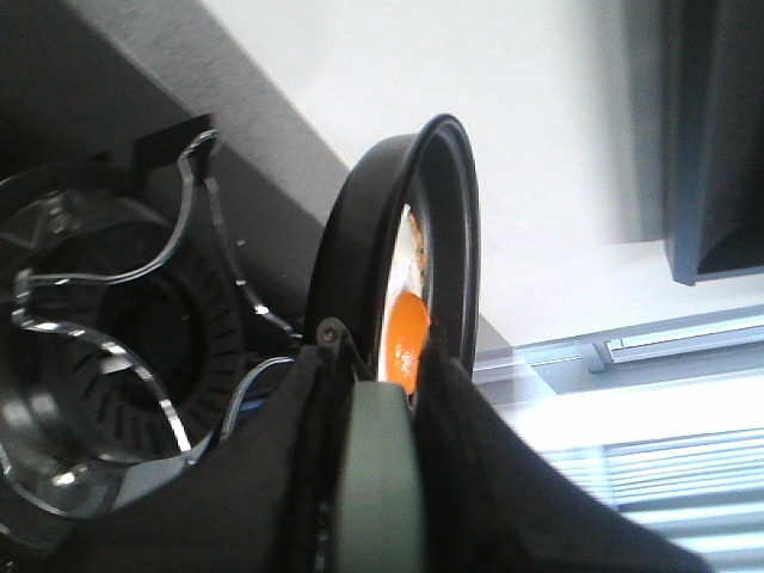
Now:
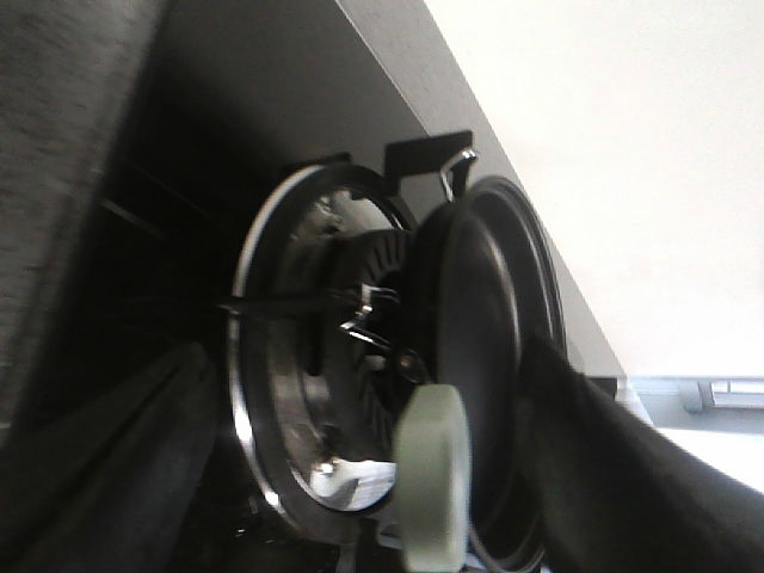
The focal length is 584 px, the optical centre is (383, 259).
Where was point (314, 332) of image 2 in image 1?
[28, 338]
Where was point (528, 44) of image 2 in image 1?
[312, 32]
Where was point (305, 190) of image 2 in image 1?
[9, 194]
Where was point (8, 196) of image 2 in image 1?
out of view
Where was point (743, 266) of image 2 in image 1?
[577, 226]
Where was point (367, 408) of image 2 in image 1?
[103, 409]
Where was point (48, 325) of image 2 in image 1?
out of view
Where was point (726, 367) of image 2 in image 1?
[594, 323]
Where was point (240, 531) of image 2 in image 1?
out of view
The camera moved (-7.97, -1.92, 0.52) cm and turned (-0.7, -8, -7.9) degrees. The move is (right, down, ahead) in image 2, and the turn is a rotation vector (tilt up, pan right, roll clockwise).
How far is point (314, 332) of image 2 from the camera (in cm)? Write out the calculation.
Match in image 1: (28, 338)
Lens distortion: small
With the camera's turn undone = (28, 338) rotated by (0.7, 8, 7.9) degrees = (125, 285)
Disparity in x = 125 - 314 = -189 px
Pixels from centre = 125 - 383 = -258 px
Depth = (focal length * move right - pixels from centre * move ahead) / disparity = (584 * (-7.97) - (-258) * 0.52) / (-189) = (-4654.48 - (-134.16)) / (-189) = -4520.32 / (-189) = 23.9 cm
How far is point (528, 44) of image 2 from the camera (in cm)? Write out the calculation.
Match in image 1: (312, 32)
Lens distortion: small
With the camera's turn undone = (312, 32) rotated by (0.7, 8, 7.9) degrees = (426, 23)
Disparity in x = 426 - 528 = -102 px
Pixels from centre = 426 - 383 = 43 px
Depth = (focal length * move right - pixels from centre * move ahead) / disparity = (584 * (-7.97) - 43 * 0.52) / (-102) = (-4654.48 - 22.36) / (-102) = -4676.84 / (-102) = 45.9 cm
